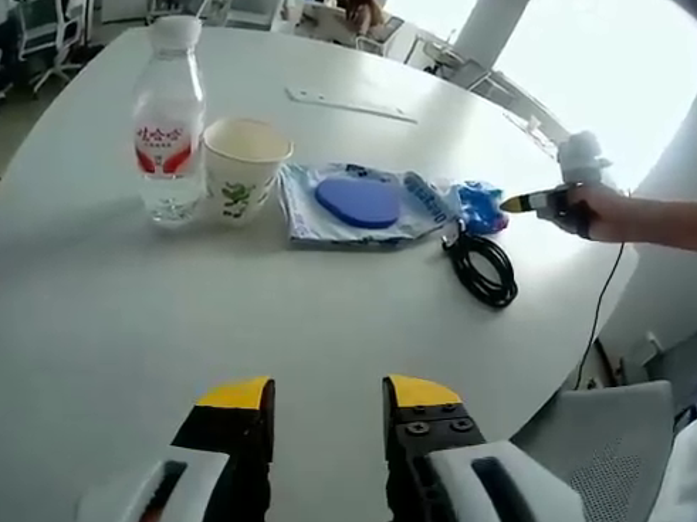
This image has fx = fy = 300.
the paper cup @ 242,170 → the power strip @ 349,102 length (millimetres) = 421
the round white table @ 80,322 → the blue tissue pack @ 480,202 length (millimetres) = 520
the blue disc @ 359,202 → the point at 236,81 length (millimetres) = 361
the point at 129,399 → the point at 190,219 length (millimetres) = 167
the point at 571,196 → the point at 139,118 length (millimetres) = 491
the point at 352,210 → the point at 78,240 length (millimetres) = 280
the point at 352,210 distance from viewpoint (millimetres) = 317
the blue tissue pack @ 480,202 distance from viewpoint (millimetres) = 439
